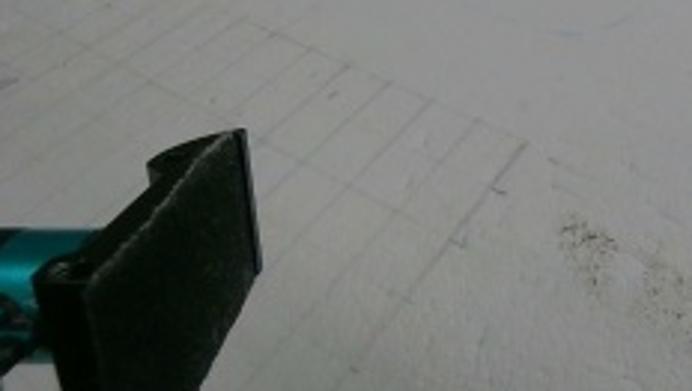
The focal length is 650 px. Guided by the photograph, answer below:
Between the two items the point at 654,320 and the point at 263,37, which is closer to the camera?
the point at 654,320

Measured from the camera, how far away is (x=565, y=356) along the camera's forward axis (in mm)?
166

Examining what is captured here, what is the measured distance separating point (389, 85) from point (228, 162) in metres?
0.153

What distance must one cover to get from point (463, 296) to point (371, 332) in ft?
0.089

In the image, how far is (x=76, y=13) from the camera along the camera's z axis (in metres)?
0.298

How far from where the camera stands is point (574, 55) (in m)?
0.241

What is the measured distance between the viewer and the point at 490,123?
22.3cm

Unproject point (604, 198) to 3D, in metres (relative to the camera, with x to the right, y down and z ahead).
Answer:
(0.081, 0.001, 0.196)

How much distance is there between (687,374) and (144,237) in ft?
0.465

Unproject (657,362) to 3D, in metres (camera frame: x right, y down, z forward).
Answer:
(0.080, 0.044, 0.161)

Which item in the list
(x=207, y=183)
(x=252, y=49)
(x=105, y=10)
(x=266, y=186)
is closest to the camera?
(x=207, y=183)

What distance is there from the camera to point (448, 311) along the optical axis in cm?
17.9

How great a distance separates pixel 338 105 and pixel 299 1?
7.3 cm

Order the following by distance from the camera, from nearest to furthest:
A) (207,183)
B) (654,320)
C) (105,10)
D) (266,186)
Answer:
(207,183) → (654,320) → (266,186) → (105,10)

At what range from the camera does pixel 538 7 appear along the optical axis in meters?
0.264

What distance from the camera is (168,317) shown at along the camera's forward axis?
0.081 meters

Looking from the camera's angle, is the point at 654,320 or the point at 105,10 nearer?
the point at 654,320

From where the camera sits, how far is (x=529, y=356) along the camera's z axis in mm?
168

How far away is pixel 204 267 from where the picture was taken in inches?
3.56

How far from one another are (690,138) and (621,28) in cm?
6.6

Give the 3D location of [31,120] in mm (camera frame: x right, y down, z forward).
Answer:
(-111, -28, 253)

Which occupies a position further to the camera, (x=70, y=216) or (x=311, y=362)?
(x=70, y=216)

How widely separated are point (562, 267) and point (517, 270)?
0.043ft
